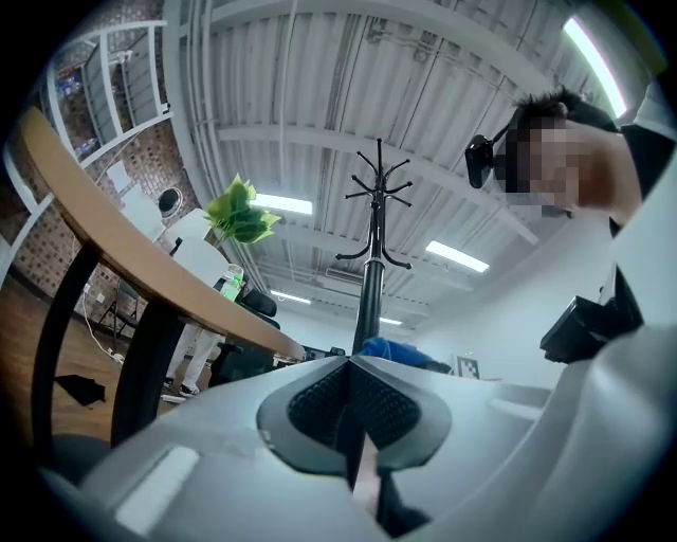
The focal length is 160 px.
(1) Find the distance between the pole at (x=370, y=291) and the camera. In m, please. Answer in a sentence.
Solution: The pole at (x=370, y=291) sits about 0.36 m away.
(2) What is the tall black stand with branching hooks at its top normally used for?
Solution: Hanging coats and hats
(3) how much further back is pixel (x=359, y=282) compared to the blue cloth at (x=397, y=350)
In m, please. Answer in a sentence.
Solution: I'd say 3.40 m.
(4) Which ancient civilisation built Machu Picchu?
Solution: The Inca
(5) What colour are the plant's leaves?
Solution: The plant's leaves are green.
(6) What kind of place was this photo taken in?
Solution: It was taken indoors, in a room that looks like an office or workshop.
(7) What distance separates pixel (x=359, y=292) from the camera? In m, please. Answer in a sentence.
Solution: The depth is 4.04 m.
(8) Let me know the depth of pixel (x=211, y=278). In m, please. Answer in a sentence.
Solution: Its depth is about 0.26 m.
